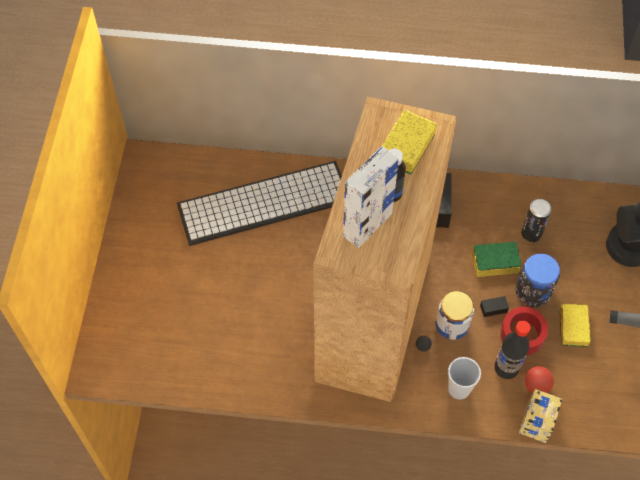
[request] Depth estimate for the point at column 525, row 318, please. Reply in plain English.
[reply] Maybe 2.52 m.
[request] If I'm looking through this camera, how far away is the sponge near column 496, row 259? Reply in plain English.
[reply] That's 2.58 m.
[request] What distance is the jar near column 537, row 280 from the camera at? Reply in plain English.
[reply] Looks like 2.45 m.
